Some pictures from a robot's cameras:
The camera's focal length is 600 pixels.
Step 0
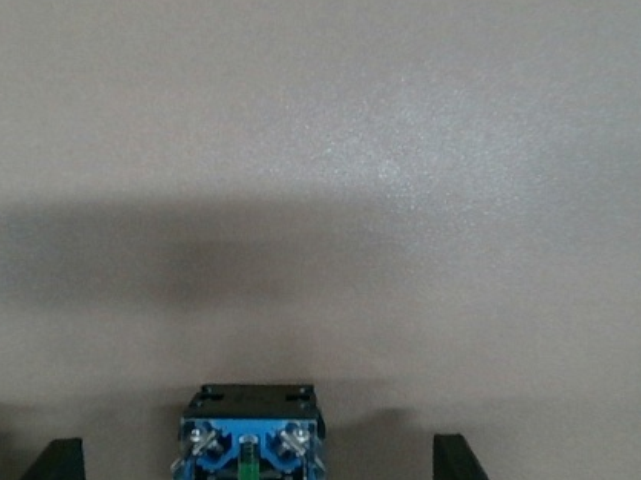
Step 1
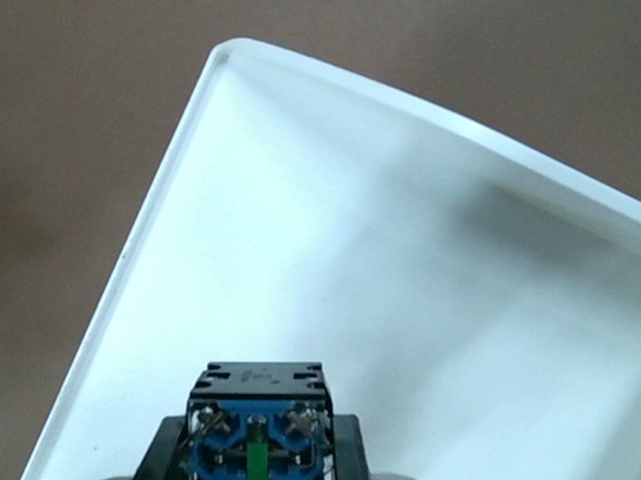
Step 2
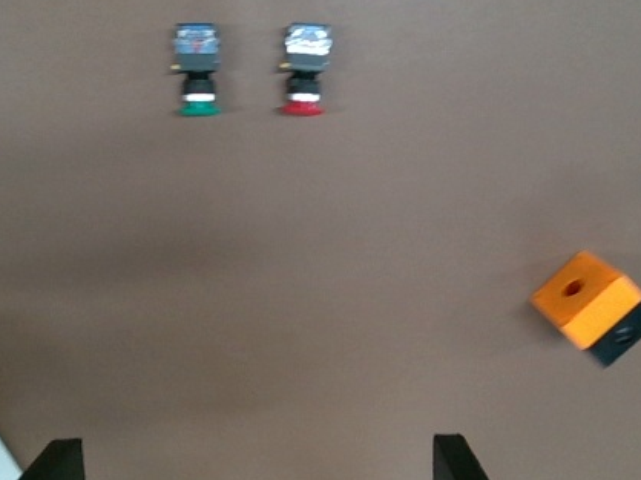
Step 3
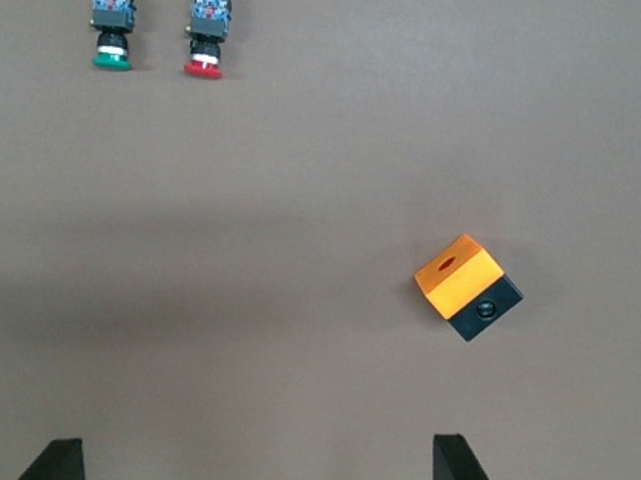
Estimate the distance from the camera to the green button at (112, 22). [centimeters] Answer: Roughly 56.8 cm.
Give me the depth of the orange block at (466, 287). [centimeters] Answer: Approximately 57.6 cm.
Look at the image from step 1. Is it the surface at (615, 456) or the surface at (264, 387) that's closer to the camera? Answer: Should be the surface at (264, 387).
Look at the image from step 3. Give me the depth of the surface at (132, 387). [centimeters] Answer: I'd estimate 68.0 cm.
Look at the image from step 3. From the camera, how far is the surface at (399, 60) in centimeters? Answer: Close to 60.5 cm.
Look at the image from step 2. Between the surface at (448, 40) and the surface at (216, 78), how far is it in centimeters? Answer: Roughly 21.6 cm in a straight line.
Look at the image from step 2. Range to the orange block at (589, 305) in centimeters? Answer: Depth: 55.4 cm.
